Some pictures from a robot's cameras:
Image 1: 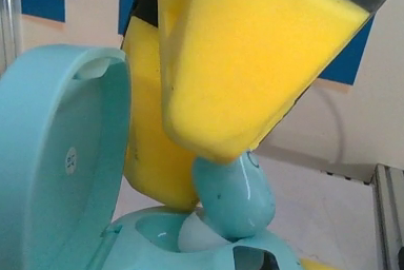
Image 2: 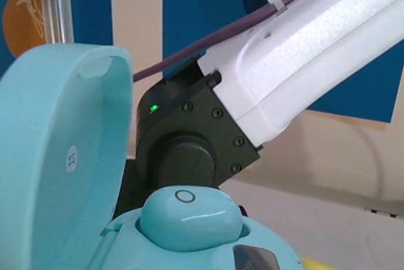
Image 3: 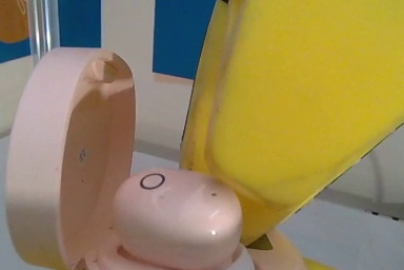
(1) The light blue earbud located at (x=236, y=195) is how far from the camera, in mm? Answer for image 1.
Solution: That's 78 mm.
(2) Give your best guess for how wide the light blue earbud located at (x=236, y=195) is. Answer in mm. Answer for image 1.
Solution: My estimate is 13 mm.
